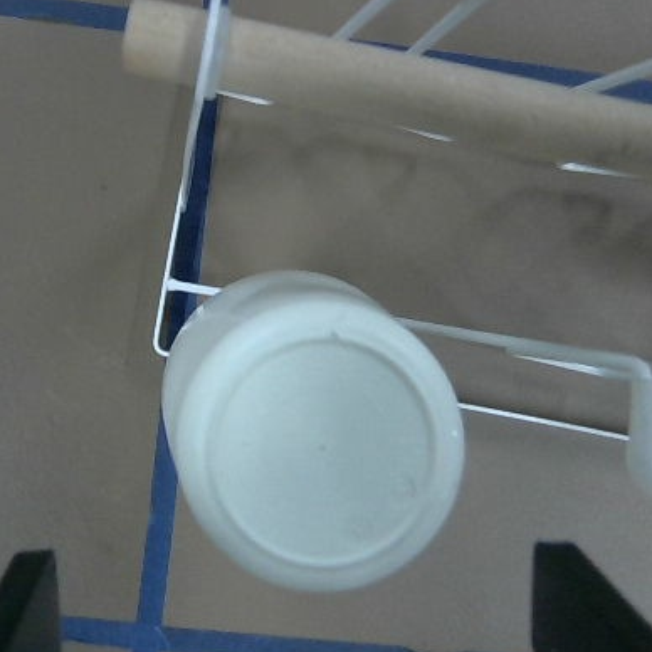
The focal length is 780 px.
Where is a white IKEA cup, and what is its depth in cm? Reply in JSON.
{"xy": [316, 429], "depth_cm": 15.1}
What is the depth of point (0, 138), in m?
0.306
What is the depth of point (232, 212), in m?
0.309
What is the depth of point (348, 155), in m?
0.313
